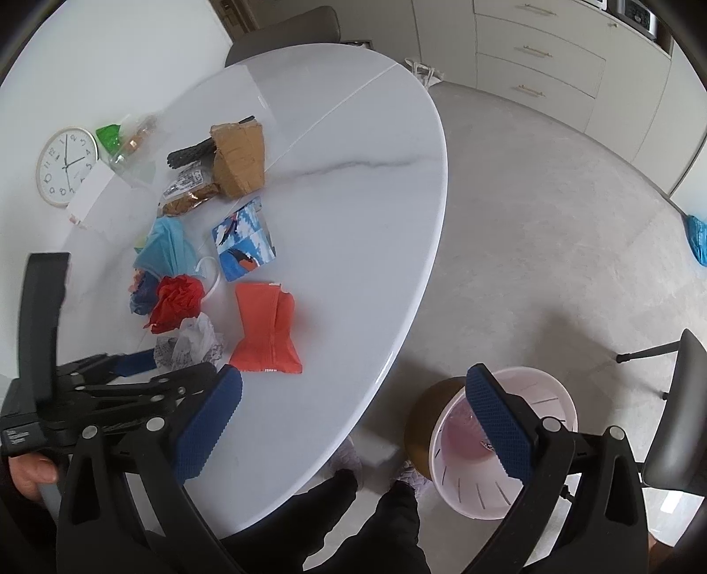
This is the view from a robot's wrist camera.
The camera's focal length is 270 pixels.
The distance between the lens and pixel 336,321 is 20.8 centimeters.
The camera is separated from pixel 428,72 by 132.5 centimeters.
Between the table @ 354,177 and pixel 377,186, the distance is 2.9 centimeters.
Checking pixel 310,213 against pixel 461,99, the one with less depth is pixel 310,213.
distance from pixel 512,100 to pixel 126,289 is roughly 203.3 centimeters
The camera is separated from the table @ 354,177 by 25.8 centimeters.
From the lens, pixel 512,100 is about 118.7 centimeters away.
